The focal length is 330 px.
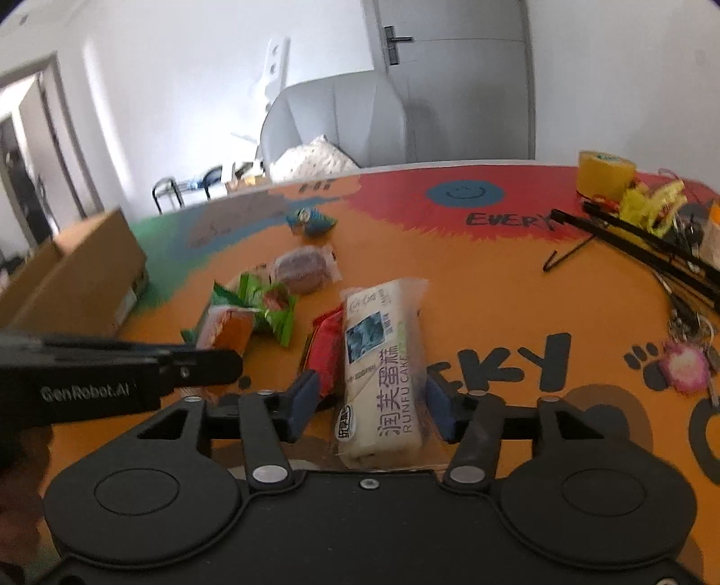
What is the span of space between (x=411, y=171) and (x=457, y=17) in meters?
1.569

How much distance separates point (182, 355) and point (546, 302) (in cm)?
22.8

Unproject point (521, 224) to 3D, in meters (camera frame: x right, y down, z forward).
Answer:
(0.152, -0.073, 0.309)

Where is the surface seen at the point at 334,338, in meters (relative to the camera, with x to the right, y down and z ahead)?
(-0.020, 0.023, 0.189)

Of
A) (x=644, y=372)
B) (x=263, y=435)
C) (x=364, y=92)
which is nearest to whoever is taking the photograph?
(x=263, y=435)

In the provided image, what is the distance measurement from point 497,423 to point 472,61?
1945mm

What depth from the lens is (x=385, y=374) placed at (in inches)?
5.72

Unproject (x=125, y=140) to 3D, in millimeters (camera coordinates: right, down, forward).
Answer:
(-1920, -1234, 1906)

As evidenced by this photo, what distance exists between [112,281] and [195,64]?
2128 mm

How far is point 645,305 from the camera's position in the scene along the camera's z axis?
0.195m

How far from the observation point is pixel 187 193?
214.3cm

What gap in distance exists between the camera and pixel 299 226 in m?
0.330

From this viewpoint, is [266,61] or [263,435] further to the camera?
[266,61]

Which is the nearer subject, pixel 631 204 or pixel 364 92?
pixel 631 204

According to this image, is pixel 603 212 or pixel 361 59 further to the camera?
pixel 361 59

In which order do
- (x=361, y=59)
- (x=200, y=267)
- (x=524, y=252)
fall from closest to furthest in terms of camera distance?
(x=524, y=252)
(x=200, y=267)
(x=361, y=59)

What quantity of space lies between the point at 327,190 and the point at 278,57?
165.1 cm

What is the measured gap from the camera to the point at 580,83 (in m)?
0.910

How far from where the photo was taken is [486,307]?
22.8cm

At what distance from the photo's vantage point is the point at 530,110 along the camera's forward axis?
1520mm

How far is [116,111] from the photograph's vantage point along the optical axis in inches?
68.58

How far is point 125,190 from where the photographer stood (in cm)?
220.6

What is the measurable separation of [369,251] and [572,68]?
1.351 meters
